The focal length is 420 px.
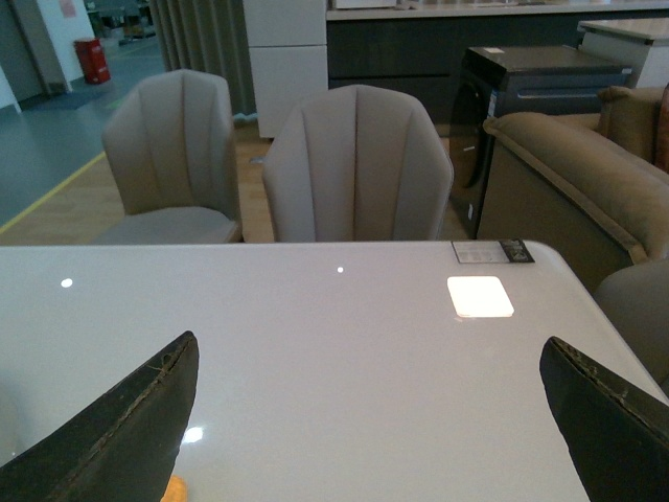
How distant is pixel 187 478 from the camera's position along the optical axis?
17.37 inches

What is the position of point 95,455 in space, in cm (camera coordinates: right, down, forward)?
(-3.7, 3.1, 6.4)

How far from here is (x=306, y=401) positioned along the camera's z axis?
0.530m

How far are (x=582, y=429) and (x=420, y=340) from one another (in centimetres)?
54.4

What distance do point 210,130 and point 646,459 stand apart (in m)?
1.380

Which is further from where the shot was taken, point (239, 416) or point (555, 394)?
point (239, 416)

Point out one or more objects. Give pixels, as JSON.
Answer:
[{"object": "corn", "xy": [175, 489]}]

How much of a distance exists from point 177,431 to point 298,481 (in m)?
0.406

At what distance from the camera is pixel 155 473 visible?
8.1cm

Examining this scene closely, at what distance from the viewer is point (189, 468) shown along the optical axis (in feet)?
1.481

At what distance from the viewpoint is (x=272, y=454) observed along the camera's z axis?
467mm

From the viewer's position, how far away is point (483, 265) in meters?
0.785

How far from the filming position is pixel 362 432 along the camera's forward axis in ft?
1.610

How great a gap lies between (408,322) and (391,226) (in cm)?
44.0

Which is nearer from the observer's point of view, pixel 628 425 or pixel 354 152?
pixel 628 425

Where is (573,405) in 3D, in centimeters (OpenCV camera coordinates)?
(5.1, 3.2, 8.8)

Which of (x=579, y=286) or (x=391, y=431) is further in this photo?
(x=579, y=286)

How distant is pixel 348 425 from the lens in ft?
1.638
